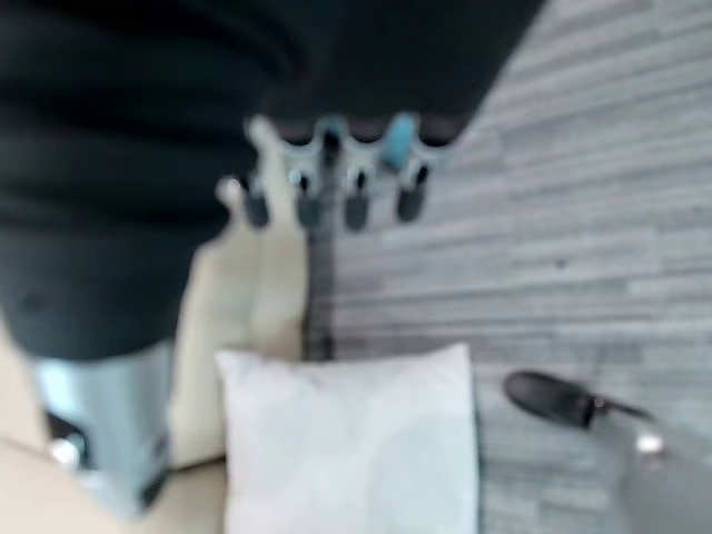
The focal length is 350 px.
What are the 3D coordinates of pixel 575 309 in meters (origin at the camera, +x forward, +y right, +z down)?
(0.577, 0.387, 0.042)

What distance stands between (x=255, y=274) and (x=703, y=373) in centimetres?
68.4

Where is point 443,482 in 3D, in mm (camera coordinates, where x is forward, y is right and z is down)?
(505, 149, 284)

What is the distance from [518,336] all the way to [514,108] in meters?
0.43

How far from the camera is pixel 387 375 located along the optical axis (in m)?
0.53

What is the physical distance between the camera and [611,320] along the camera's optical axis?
0.55 meters

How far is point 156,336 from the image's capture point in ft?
0.26

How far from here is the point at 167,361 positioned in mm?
88

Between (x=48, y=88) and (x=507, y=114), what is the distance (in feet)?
2.59

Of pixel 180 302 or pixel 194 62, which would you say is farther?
pixel 180 302

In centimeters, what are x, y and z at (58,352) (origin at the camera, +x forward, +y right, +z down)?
(7.2, -5.8, 1.4)

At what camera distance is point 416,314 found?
692 mm

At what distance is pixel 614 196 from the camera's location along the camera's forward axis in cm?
57.8

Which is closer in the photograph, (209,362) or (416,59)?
(416,59)

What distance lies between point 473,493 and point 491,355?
0.727ft

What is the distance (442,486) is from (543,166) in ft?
1.85

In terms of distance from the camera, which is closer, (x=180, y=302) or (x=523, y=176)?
(x=180, y=302)

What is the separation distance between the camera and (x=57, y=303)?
0.07m

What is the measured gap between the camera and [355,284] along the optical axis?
30.20 inches

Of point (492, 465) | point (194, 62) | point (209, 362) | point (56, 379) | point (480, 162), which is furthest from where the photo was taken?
point (480, 162)

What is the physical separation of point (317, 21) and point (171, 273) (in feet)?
0.18

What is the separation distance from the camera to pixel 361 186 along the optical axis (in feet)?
0.49

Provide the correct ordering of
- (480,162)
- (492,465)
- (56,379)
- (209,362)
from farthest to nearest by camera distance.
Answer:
(480,162)
(492,465)
(209,362)
(56,379)
